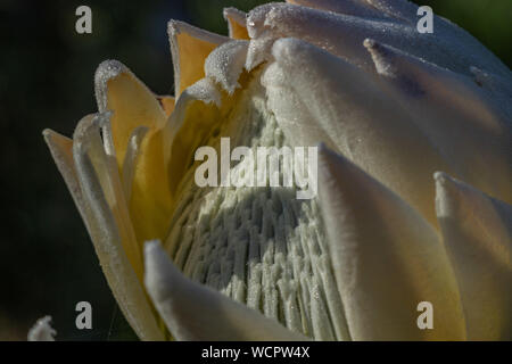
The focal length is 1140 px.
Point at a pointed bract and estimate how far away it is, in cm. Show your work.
Position in the image: (385, 259)
Edge pixels: (321, 146), (432, 339)
Span in pixels = sqrt((432 - 321)**2 + (339 - 146)**2) = 223 px
Real span ~ 4.7 cm
Depth = focal length * real span / span in pixels = 1140 * 4.7 / 223 = 24.0 cm
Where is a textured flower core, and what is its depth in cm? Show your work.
Position in the image: (258, 234)
Edge pixels: (213, 132), (306, 334)
Span in pixels = sqrt((306 - 213)**2 + (334 - 132)**2) = 222 px
Real span ~ 5.6 cm
Depth = focal length * real span / span in pixels = 1140 * 5.6 / 222 = 28.8 cm
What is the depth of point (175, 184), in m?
0.325
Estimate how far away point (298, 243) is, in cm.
28.1
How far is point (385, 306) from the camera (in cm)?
23.9
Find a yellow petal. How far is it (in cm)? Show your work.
Position in the image: (110, 226)
Edge pixels: (81, 122), (145, 338)
Span in pixels = sqrt((145 - 81)**2 + (338 - 122)**2) = 225 px
Real span ~ 5.5 cm
Depth = focal length * real span / span in pixels = 1140 * 5.5 / 225 = 27.9 cm
